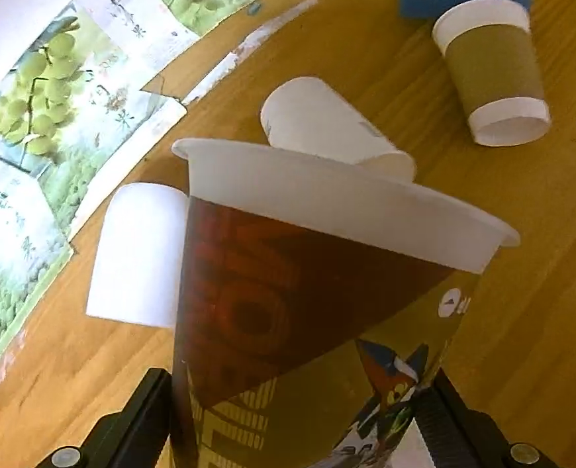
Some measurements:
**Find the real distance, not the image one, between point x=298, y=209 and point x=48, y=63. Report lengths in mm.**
329 mm

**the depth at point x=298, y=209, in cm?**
6.7 cm

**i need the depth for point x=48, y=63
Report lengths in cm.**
28.1 cm

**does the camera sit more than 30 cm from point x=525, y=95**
nope

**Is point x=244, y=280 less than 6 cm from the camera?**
nope

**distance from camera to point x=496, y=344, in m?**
0.213 m

